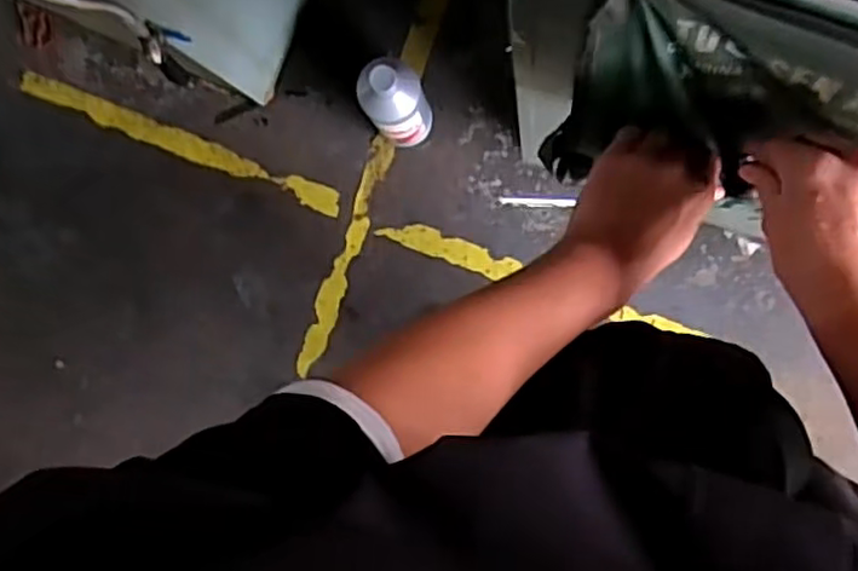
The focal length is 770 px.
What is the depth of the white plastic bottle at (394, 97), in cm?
125.3
